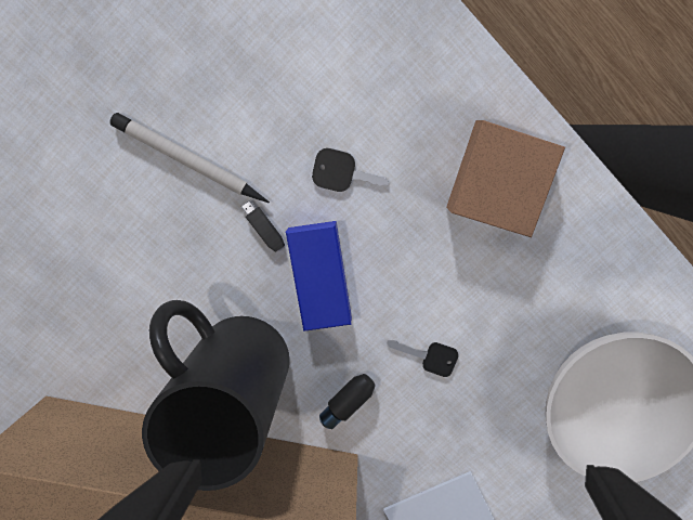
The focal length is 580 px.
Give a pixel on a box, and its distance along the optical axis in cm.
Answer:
(505,178), 36.7 cm

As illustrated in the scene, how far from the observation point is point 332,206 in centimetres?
40.4

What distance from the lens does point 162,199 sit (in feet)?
1.338

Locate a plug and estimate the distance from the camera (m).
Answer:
[263, 226], 0.402 m

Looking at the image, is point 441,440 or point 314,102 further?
point 441,440

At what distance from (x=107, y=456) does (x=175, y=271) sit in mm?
129

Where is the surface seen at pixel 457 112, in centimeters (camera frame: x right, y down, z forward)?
(7.5, -10.0, 38.6)

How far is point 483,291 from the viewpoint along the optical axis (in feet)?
1.360

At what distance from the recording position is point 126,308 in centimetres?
42.7

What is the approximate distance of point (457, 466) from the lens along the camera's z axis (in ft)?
1.469

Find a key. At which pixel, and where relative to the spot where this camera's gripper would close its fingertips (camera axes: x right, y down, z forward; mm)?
(339, 171), offset (-15, -108, 265)

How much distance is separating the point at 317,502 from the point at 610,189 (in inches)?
11.48

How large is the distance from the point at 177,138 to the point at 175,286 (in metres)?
0.104

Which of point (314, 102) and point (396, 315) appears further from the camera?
point (396, 315)

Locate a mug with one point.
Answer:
[212, 414]

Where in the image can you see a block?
(318,275)

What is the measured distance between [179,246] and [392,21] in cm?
21.1

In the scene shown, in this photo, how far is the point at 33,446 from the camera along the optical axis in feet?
1.263

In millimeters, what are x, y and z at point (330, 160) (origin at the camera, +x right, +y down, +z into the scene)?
(-10, -67, 394)

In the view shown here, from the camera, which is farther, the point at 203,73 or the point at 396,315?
the point at 396,315

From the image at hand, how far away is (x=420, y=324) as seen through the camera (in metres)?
0.422

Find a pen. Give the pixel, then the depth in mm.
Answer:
[184,156], 391 mm

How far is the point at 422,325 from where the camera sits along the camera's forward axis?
42.2 centimetres
